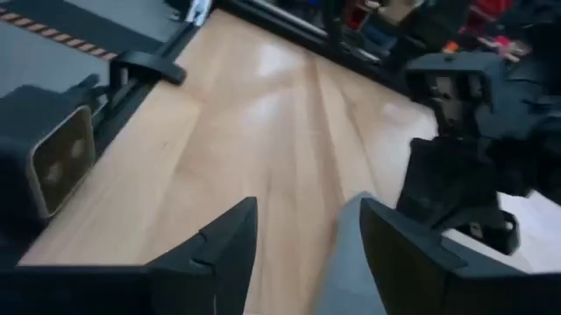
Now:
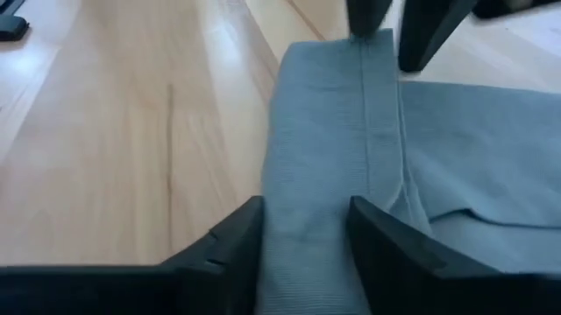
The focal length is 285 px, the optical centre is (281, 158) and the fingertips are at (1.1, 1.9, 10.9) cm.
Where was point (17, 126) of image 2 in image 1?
[176, 160]
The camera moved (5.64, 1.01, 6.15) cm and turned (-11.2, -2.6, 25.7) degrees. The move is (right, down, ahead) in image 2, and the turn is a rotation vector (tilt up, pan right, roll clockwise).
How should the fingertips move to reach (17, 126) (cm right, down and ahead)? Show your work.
Match in image 1: (176, 160)
Lens distortion: small
With the camera's turn undone = (176, 160) rotated by (11.2, 2.6, -25.7) degrees = (189, 148)
Parallax in x = 189 - 17 = 172 px
Pixels from centre = 189 - 281 = -92 px
Depth = (focal length * move right - pixels from centre * move ahead) / parallax = (285 * 5.64 - (-92) * 6.15) / 172 = (1607.4 - (-565.8)) / 172 = 2173.2 / 172 = 12.6 cm
Right of the camera ≈ -11.8 cm
Down from the camera ≈ -1.5 cm
From the fingertips = (right, down, depth) - fingertips = (-11.8, -1.5, 12.6) - (1.1, 1.9, 10.9) = (-12.9, -3.4, 1.7) cm
Would the fingertips close on that exact spot? no
